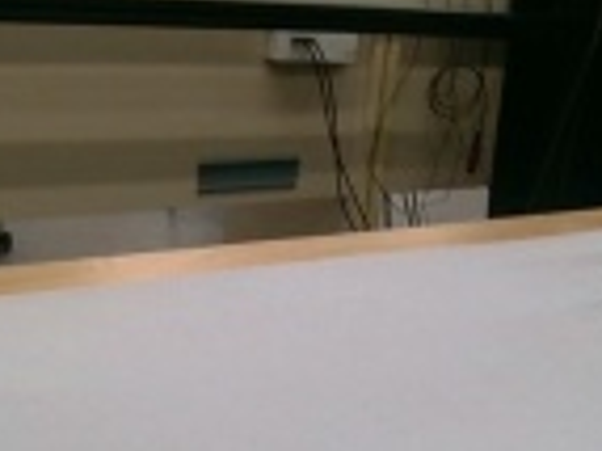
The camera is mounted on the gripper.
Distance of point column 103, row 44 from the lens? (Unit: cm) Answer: around 150.0 centimetres
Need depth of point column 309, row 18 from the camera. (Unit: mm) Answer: around 1315 millimetres
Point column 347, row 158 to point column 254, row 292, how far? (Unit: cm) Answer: around 130.9 centimetres
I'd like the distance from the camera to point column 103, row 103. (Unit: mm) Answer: around 1528 millimetres
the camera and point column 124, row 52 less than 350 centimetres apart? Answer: yes
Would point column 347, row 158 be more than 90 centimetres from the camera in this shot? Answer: yes
